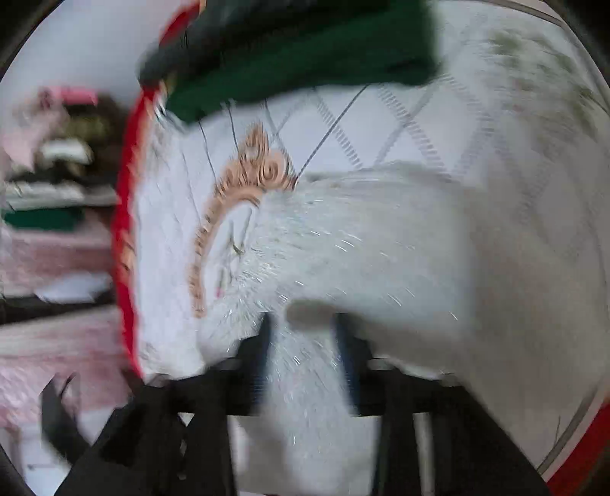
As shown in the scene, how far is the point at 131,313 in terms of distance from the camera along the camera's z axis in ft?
1.714

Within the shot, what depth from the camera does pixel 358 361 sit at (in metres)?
0.074

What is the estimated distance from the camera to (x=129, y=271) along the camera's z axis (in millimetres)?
502

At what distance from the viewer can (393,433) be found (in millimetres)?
41

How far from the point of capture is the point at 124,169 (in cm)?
55.7

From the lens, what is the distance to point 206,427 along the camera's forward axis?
0.043 m

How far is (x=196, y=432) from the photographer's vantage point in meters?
0.041

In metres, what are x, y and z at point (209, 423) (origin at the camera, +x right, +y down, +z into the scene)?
(-0.024, 0.043, 0.045)

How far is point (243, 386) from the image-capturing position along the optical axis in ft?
0.224

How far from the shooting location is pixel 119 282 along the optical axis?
0.593 meters
